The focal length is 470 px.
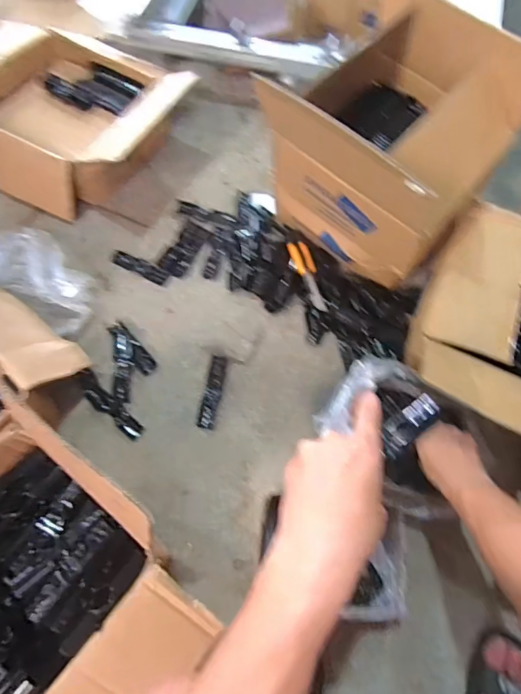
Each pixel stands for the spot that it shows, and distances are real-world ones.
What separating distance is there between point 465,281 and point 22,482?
30.37 inches

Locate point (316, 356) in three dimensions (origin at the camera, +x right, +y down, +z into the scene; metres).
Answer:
(0.106, 0.015, 0.867)

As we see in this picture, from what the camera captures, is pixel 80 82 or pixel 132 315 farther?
pixel 80 82

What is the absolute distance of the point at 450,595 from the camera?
2.339 ft

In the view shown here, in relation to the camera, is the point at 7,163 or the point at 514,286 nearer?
the point at 514,286

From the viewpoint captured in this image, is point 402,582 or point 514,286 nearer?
point 402,582

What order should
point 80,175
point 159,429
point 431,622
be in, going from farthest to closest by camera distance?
1. point 80,175
2. point 159,429
3. point 431,622

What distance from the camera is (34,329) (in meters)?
0.862

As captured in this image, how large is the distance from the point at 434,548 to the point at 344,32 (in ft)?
4.183

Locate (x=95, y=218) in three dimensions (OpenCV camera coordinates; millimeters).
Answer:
(-346, -274, 1001)

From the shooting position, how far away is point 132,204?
104.3 cm

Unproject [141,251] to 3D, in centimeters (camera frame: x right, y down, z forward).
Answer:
(-24.3, -20.0, 97.7)

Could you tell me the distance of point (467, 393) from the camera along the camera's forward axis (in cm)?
62.9

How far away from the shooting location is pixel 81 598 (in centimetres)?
61.1

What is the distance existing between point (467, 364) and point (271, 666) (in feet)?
1.704

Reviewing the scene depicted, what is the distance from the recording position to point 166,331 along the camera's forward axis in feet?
2.965

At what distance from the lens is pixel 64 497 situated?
2.261ft

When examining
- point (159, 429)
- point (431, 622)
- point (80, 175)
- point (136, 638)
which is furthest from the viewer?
point (80, 175)

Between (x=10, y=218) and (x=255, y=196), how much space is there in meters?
0.530

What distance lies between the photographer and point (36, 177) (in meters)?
0.979

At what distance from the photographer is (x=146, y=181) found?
1046 mm

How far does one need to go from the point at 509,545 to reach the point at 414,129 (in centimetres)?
56.6

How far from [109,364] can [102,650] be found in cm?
43.8
